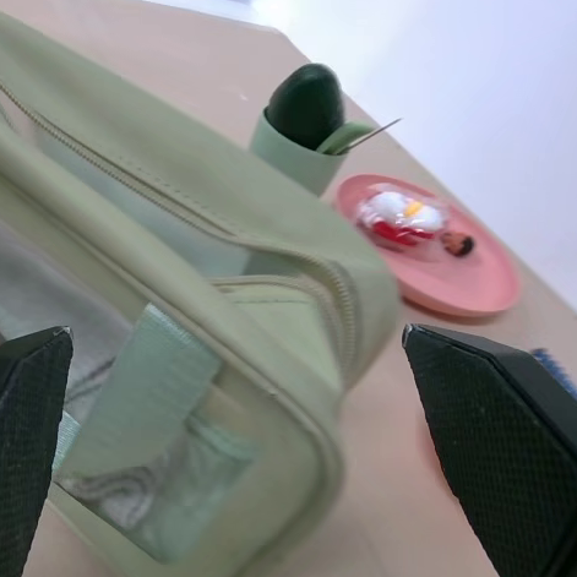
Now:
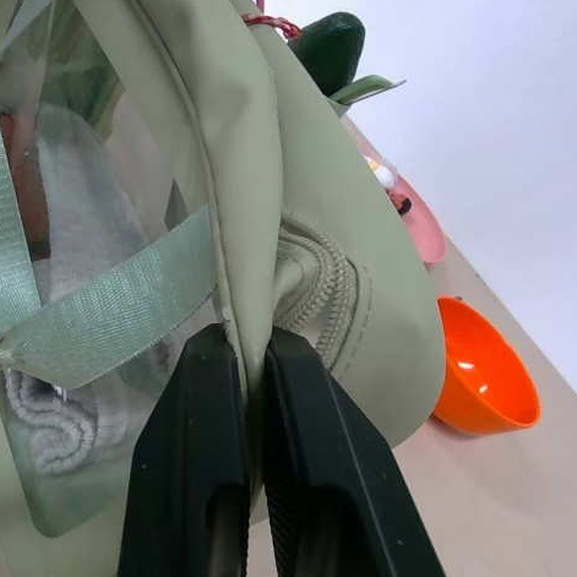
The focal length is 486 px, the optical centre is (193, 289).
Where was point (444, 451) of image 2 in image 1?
hidden
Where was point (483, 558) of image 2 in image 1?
out of view
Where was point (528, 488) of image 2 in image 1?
out of view
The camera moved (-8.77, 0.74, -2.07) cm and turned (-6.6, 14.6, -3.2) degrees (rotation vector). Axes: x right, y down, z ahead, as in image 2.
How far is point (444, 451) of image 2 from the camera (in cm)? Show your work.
In image 1: hidden, so can't triangulate
Depth by eye ≈ 33.9 cm
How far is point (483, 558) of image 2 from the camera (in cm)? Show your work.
In image 1: out of view, so can't triangulate
Depth by eye ≈ 29.2 cm
